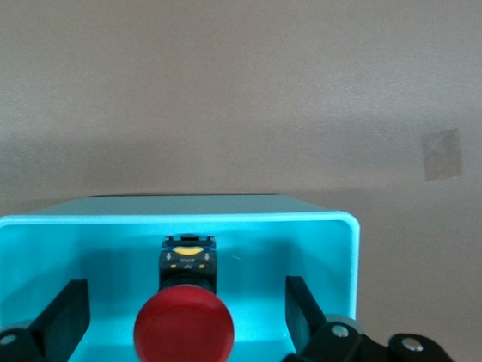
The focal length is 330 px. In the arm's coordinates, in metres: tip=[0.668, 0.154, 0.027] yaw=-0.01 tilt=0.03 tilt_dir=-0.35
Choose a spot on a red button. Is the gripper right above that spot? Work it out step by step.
Red button: at (183, 328)
Where the gripper would land: (188, 285)
Offset right in the image ≈ -0.001 m
Offset up in the image ≈ -0.002 m
Image right, in the arm's axes = (cos(yaw), sin(yaw)) = (cos(-0.01), sin(-0.01)) = (1.000, -0.010)
Image up, in the arm's axes = (-sin(yaw), cos(yaw)) = (0.010, 1.000)
Move = offset right * image right + offset up * image up = -0.001 * (1.000, -0.010) + (-0.002) * (0.010, 1.000) = (-0.001, -0.002) m
Target = tip + move = (0.668, 0.154) + (-0.001, -0.002) = (0.667, 0.152) m
Distance to move = sqrt((-0.001)^2 + (-0.002)^2) = 0.002 m
Lined up (within 0.02 m)? 0.002 < 0.02, so yes
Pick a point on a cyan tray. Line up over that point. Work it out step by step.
Cyan tray: at (173, 218)
Where the gripper would land: (188, 285)
Offset right in the image ≈ -0.005 m
Offset up in the image ≈ 0.039 m
Image right, in the arm's axes = (cos(yaw), sin(yaw)) = (cos(-0.01), sin(-0.01)) = (1.000, -0.010)
Image up, in the arm's axes = (-sin(yaw), cos(yaw)) = (0.010, 1.000)
Move = offset right * image right + offset up * image up = -0.005 * (1.000, -0.010) + 0.039 * (0.010, 1.000) = (-0.005, 0.039) m
Target = tip + move = (0.668, 0.154) + (-0.005, 0.039) = (0.663, 0.193) m
Distance to move = sqrt((-0.005)^2 + 0.039^2) = 0.039 m
Lined up to begin with (within 0.02 m)? 0.039 >= 0.02, so no
